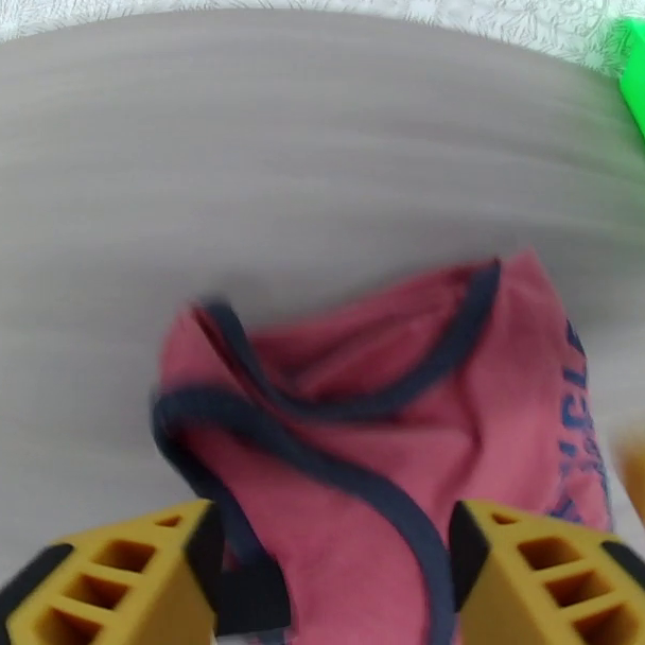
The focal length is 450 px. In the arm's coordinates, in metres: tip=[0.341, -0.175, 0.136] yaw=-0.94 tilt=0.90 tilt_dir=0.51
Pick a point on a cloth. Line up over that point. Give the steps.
Cloth: at (344, 426)
Spot straight below the gripper: (289, 514)
Error right in the image: about 0.024 m
Error up in the image: about 0.042 m
Image right, in the arm's axes = (cos(yaw), sin(yaw)) = (cos(-0.94), sin(-0.94)) = (0.590, -0.808)
Image up, in the arm's axes = (-sin(yaw), cos(yaw)) = (0.808, 0.590)
Move = error right * image right + error up * image up = 0.024 * (0.590, -0.808) + 0.042 * (0.808, 0.590) = (0.048, 0.005) m
New position = tip + move = (0.341, -0.175) + (0.048, 0.005) = (0.389, -0.170) m
Distance to move = sqrt(0.048^2 + 0.005^2) = 0.048 m
Lined up before moving (within 0.02 m)? 0.048 >= 0.02, so no
